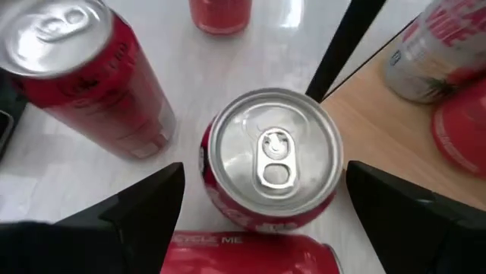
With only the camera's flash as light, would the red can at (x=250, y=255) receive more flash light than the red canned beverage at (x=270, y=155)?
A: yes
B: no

B

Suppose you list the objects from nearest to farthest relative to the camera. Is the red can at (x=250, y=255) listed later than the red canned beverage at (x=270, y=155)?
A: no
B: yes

B

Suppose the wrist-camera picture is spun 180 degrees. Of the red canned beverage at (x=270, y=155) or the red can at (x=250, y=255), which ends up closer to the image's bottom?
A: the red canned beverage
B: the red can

A

